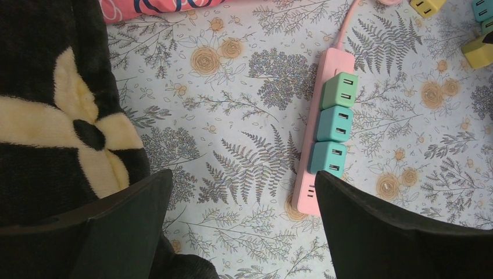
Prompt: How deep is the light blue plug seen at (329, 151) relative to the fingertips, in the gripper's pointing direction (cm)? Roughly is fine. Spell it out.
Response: Nine centimetres.

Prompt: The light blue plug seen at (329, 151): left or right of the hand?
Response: Right.

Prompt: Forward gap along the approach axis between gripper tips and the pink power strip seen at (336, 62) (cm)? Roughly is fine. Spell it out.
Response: Twenty-two centimetres.

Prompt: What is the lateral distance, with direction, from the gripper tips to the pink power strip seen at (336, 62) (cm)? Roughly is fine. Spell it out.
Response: Right by twelve centimetres.

